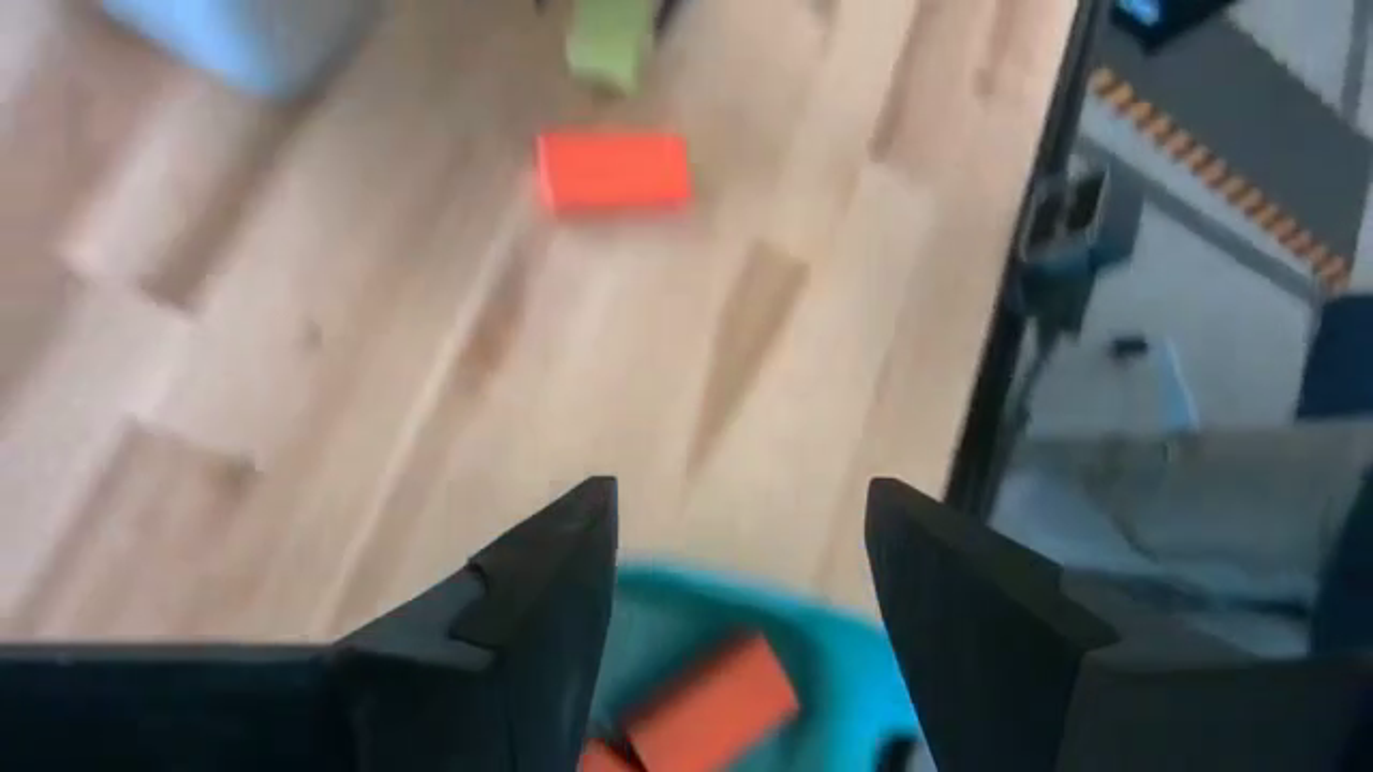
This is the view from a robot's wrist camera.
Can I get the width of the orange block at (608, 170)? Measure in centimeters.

3.2 centimeters.

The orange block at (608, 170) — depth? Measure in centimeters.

28.5 centimeters.

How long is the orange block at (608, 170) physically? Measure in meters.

0.063 meters.

